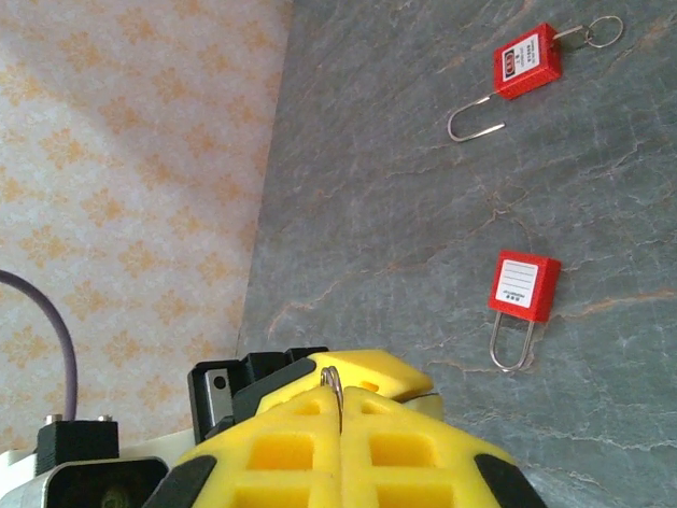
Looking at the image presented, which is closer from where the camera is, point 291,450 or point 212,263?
point 291,450

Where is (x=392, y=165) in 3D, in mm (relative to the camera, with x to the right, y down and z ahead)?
(58, -96, 452)

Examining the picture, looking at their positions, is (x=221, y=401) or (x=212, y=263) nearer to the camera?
(x=221, y=401)

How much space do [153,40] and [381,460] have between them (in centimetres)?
75.4

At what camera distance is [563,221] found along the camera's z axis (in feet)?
0.974

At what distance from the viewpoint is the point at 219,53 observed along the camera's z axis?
71.8 cm

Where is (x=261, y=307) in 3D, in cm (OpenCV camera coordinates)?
(-11.8, 8.1, 64.5)

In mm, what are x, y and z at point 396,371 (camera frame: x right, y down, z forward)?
(19, 38, 135)

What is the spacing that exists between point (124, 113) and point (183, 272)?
0.264 m

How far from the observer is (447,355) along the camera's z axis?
1.185 ft

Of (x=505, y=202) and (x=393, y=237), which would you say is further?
(x=393, y=237)

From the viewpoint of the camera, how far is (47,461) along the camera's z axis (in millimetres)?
128

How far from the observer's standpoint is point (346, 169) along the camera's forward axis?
517 millimetres

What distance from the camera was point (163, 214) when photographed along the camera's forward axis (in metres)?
0.682

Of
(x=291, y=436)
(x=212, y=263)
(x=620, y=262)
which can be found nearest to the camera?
(x=291, y=436)

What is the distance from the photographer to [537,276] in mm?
286

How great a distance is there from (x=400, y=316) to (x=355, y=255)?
0.100 m

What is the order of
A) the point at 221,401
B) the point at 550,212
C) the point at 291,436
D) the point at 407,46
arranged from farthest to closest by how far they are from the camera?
the point at 407,46
the point at 550,212
the point at 221,401
the point at 291,436

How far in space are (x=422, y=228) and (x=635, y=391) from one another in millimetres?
213

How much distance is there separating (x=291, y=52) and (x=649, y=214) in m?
0.596

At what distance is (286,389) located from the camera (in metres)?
0.149

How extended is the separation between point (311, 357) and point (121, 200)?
23.80 inches

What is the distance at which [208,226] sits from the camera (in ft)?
2.387
